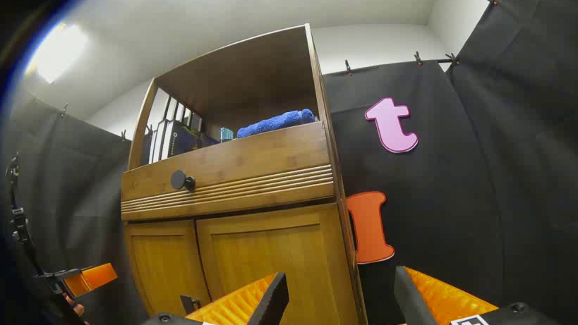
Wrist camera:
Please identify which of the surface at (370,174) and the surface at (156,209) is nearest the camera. the surface at (156,209)
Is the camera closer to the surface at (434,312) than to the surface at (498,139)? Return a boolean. true
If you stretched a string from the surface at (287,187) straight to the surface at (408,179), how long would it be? 73.6 cm
